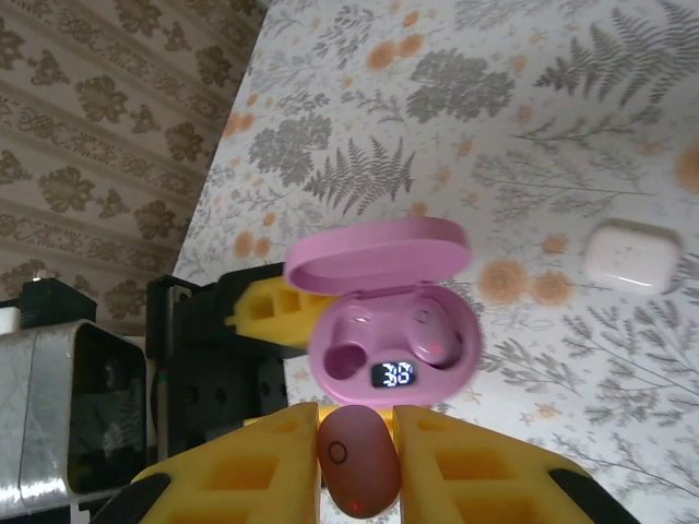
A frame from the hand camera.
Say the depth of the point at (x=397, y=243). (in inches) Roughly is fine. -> 5 inches
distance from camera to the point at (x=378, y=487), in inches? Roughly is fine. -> 3 inches
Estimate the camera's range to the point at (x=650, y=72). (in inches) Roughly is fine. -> 14 inches
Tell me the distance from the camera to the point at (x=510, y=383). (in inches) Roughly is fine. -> 14 inches
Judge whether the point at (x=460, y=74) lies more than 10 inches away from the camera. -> Yes
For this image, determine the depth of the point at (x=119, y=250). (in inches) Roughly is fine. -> 27 inches
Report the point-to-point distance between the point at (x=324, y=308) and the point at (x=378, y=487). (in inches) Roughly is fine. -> 3 inches
